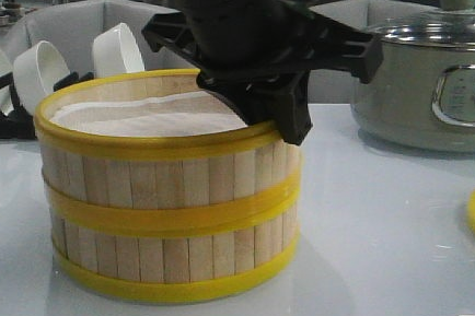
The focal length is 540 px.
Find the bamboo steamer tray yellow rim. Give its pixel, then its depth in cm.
(162, 149), 35.1 cm
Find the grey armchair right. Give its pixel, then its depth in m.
(326, 86), 1.082 m
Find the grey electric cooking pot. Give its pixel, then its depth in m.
(458, 78), 0.628 m
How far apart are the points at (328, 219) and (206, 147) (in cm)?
22.5
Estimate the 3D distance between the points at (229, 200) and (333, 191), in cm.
25.9
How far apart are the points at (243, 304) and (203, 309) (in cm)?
3.1
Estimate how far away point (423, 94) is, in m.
0.656
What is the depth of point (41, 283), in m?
0.433
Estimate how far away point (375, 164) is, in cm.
68.7
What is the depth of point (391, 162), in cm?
68.6
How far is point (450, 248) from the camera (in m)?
0.479
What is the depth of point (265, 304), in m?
0.406
